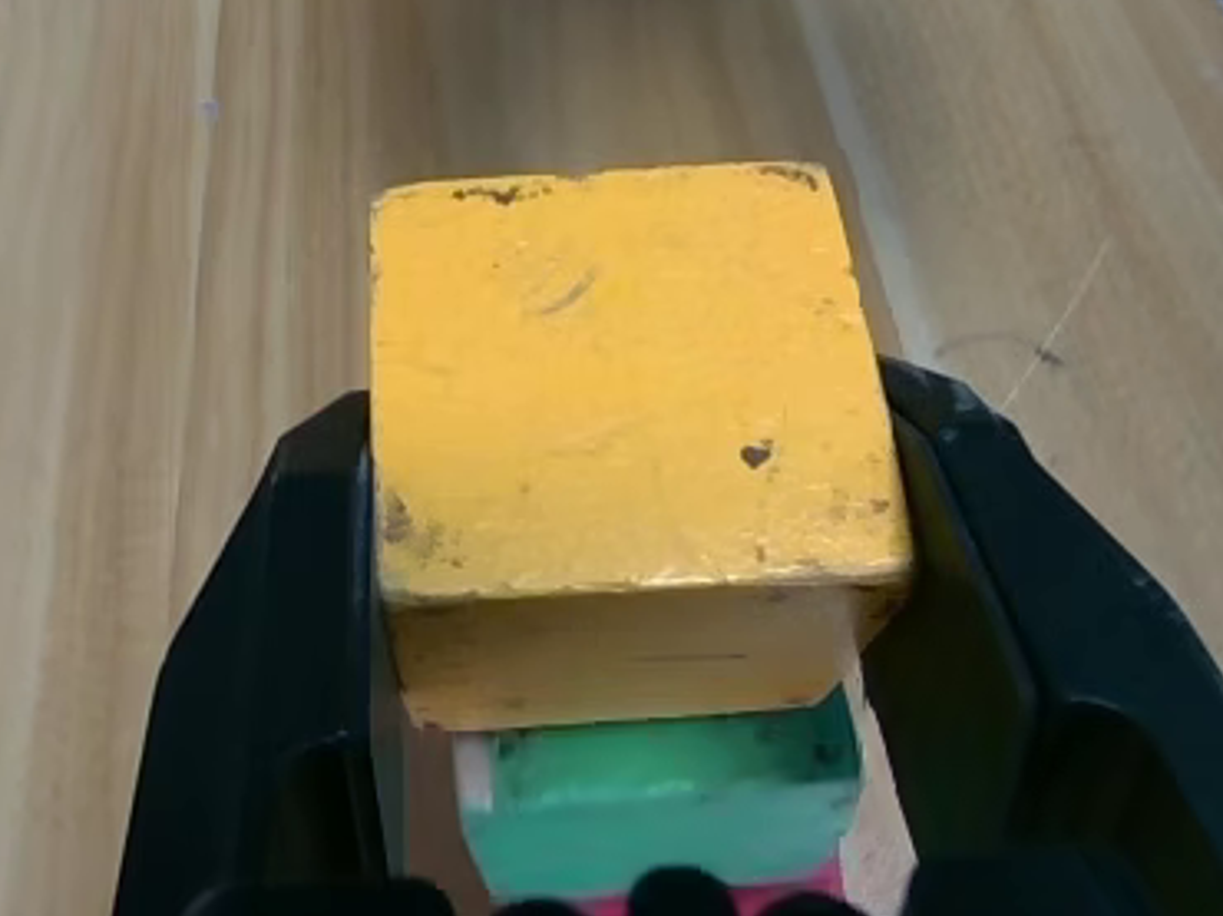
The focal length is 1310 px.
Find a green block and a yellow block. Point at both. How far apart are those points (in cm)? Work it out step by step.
Green block: at (573, 808), depth: about 12.6 cm
Yellow block: at (646, 507), depth: about 9.9 cm
Offset in the image plane: about 3.2 cm
Depth offset = 12.6 - 9.9 = 2.7 cm
Distance = sqrt(offset in the image plane^2 + depth offset^2) = sqrt(3.2^2 + 2.7^2) = 4.2 cm
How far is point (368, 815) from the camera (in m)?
0.083
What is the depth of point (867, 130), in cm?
27.6
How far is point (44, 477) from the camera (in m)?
0.252
